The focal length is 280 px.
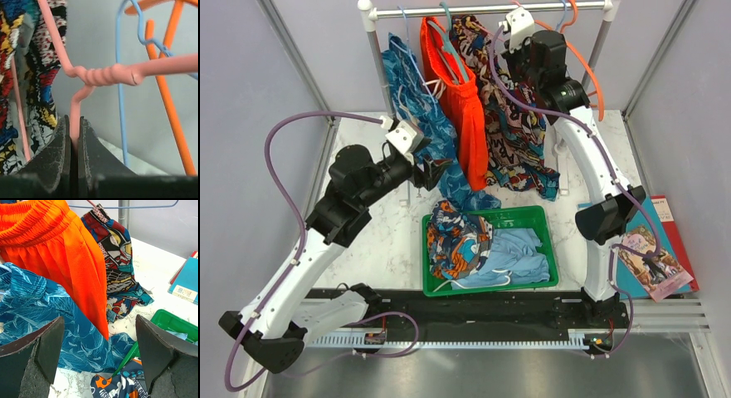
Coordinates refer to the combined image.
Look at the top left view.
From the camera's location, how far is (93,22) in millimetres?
391

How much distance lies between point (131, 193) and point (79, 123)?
10.1cm

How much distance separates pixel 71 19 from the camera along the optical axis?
1.314 ft

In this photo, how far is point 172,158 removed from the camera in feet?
1.96

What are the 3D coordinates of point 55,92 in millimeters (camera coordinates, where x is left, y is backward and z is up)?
(89, -560, 12)

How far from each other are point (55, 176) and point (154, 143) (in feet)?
1.70

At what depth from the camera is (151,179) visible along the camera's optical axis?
36 mm

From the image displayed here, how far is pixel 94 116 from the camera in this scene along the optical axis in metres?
0.58

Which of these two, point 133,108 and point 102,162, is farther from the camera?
point 133,108

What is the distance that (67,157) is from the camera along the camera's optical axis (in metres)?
0.10

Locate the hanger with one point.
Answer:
(193, 62)

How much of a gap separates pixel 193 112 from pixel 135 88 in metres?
0.10

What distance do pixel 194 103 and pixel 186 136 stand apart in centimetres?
9.8

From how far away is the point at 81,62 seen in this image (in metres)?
0.47

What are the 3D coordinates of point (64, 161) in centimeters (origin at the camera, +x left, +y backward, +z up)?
(1.1, -9.1, -2.1)

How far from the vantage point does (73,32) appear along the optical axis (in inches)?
16.50

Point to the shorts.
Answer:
(7, 24)

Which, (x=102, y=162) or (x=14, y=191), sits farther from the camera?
(x=102, y=162)

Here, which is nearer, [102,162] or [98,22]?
[102,162]
